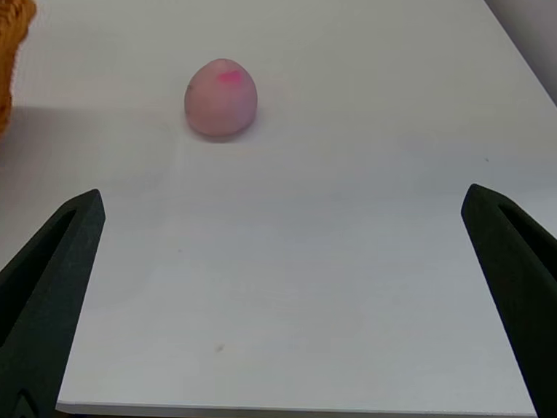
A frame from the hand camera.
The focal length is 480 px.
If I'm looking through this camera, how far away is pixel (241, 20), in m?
0.59 meters
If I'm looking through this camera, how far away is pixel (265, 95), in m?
0.48 meters
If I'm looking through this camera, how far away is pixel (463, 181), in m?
0.43 meters
